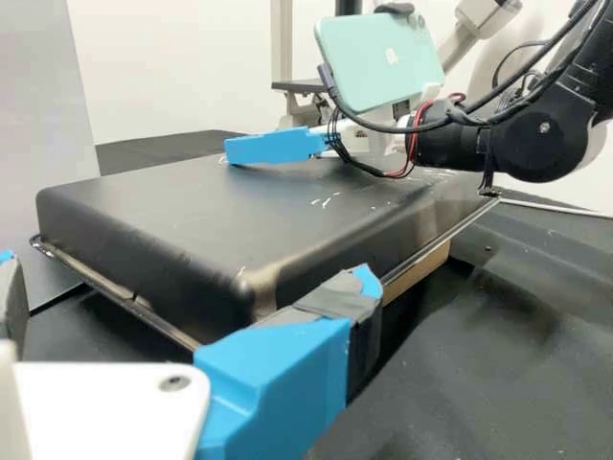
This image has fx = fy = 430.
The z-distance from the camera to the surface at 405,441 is 257 mm.
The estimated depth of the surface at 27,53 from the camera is 343 mm.
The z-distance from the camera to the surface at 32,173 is 366 mm.
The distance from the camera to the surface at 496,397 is 287 mm.
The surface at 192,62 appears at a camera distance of 1099 mm.
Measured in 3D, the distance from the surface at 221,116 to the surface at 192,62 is 146 mm.
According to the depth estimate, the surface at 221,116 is 1149 mm from the camera.
